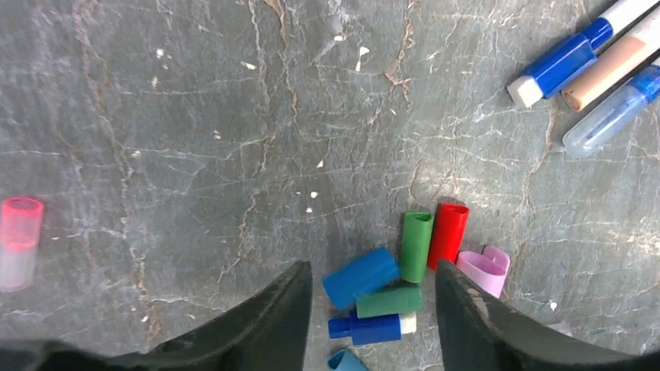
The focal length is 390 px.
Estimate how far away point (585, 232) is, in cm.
18.5
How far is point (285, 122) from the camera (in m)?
0.16
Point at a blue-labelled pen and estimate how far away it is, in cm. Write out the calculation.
Position in the image: (568, 59)
Opposite edges: (574, 35), (595, 60)
Span in pixels = √((595 - 574)² + (60 - 35)²) = 33 px
True span ≈ 1.2 cm
Distance from the camera = focal length · true span / span in pixels = 390 · 1.2 / 33 = 14.2 cm
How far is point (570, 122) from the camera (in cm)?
16.5
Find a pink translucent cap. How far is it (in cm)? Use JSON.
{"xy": [22, 209], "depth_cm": 15.2}
